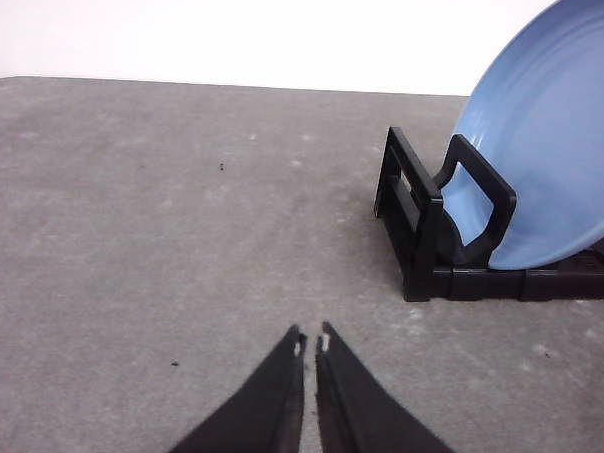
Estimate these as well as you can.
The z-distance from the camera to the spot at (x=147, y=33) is 66.1 centimetres.
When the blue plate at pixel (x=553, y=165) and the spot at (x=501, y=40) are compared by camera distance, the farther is the spot at (x=501, y=40).
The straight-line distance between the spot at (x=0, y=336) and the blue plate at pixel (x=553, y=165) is 37.1 centimetres.
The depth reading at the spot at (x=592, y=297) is 32.1 centimetres.
